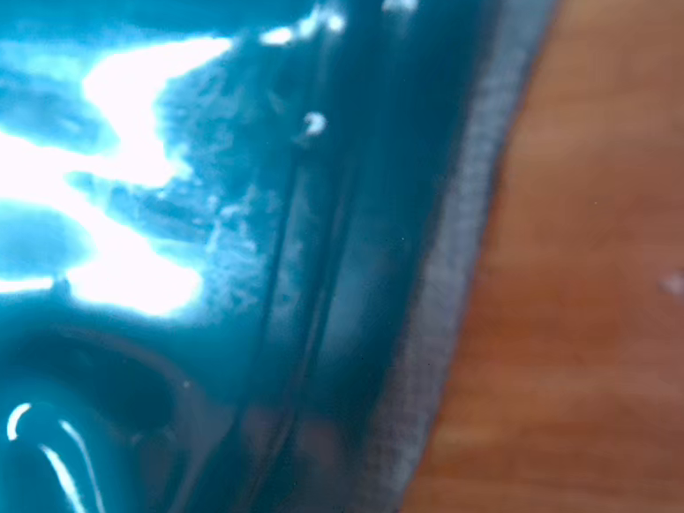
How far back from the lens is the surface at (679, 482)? 8.4 centimetres
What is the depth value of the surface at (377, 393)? 8.4 centimetres
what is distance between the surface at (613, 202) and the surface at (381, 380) 3.3 centimetres
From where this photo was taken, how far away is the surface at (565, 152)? 7.4 centimetres
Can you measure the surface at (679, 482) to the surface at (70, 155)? 8.3 centimetres
